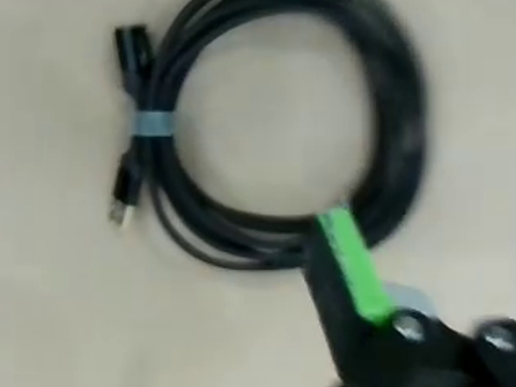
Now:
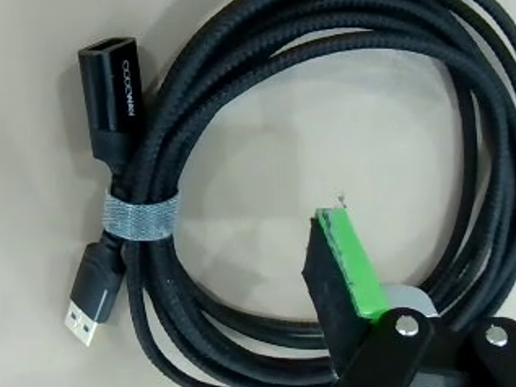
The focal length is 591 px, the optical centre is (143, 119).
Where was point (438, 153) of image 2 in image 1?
[348, 81]
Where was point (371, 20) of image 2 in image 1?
out of view
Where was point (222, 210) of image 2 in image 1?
[206, 122]
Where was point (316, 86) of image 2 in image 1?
[257, 39]
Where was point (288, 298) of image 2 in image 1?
[258, 188]
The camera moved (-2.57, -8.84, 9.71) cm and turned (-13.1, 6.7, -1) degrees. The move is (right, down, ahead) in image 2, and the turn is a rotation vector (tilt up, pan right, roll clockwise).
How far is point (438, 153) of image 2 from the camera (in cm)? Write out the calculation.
Same point in image 1: (348, 81)
Lens distortion: too large to triangulate
Estimated depth: about 16.8 cm
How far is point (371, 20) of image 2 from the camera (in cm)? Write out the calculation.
Same point in image 1: out of view, so can't triangulate
Estimated depth: about 14.5 cm
